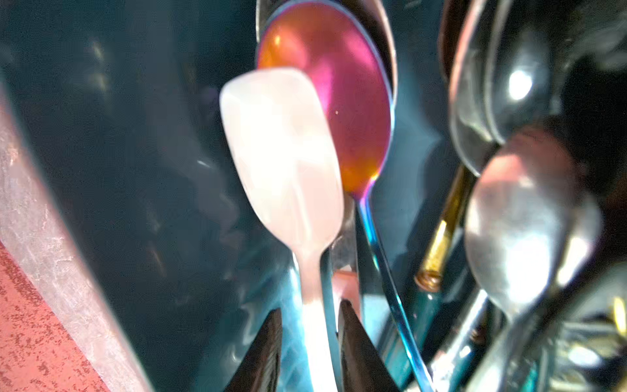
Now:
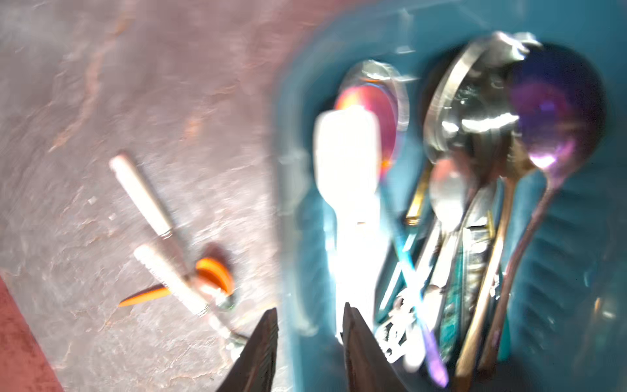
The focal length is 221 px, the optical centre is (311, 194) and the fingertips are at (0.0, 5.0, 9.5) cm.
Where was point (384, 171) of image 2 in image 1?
[361, 192]
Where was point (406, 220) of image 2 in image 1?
[420, 278]
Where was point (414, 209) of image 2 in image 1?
[435, 256]
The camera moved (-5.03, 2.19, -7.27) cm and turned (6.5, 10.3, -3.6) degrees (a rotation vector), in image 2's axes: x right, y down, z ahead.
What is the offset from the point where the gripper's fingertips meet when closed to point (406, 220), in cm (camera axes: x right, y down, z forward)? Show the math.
In image 1: (420, 278)
Lens distortion: small
Corrected for the turn = (420, 278) rotated by (-6.5, -10.3, 3.6) degrees = (372, 307)
Parallax in y = 307 − 220 = 87 px
Pixels from centre = 307 − 194 = 113 px
Depth = (focal length × move down − pixels from centre × move ahead) ÷ parallax = (221 × 2.19 − 113 × (-7.27)) ÷ 87 = (483.99 − (-821.51)) ÷ 87 = 1305.5 ÷ 87 = 15.0 cm
Right of the camera = (x − centre x) × depth ÷ focal length = (406 − 311) × 15.0 ÷ 221 = 6.4 cm
Down from the camera = (y − centre y) × depth ÷ focal length = (220 − 194) × 15.0 ÷ 221 = 1.8 cm
Offset = (right, down, depth) − fingertips = (6.4, 1.8, 15.0) − (0.0, 5.0, 9.5) = (6.4, -3.2, 5.5) cm
Between the fingers? no
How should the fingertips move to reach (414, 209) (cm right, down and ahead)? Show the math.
In image 1: (435, 256)
Lens distortion: small
Corrected for the turn = (435, 256) rotated by (-6.5, -10.3, 3.6) degrees = (386, 284)
Parallax in y = 284 − 209 = 75 px
Pixels from centre = 284 − 194 = 90 px
Depth = (focal length × move down − pixels from centre × move ahead) ÷ parallax = (221 × 2.19 − 90 × (-7.27)) ÷ 75 = (483.99 − (-654.3)) ÷ 75 = 1138.29 ÷ 75 = 15.2 cm
Right of the camera = (x − centre x) × depth ÷ focal length = (414 − 311) × 15.2 ÷ 221 = 7.1 cm
Down from the camera = (y − centre y) × depth ÷ focal length = (209 − 194) × 15.2 ÷ 221 = 1.0 cm
Offset = (right, down, depth) − fingertips = (7.1, 1.0, 15.2) − (0.0, 5.0, 9.5) = (7.1, -4.0, 5.7) cm
Between the fingers? no
